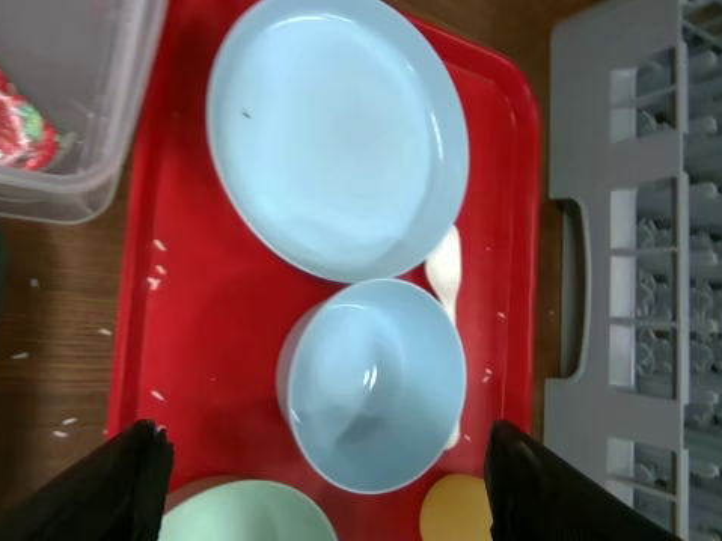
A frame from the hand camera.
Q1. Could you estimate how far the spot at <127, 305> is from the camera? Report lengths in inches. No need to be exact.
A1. 9

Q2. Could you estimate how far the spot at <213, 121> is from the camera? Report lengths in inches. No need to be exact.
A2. 10

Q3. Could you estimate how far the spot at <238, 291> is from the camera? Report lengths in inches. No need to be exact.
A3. 11

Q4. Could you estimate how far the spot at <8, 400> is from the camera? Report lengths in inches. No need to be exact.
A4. 9

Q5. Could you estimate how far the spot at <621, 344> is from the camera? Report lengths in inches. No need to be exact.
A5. 15

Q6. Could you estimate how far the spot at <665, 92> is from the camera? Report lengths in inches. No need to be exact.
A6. 14

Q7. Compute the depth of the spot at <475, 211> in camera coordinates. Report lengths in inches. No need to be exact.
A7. 15

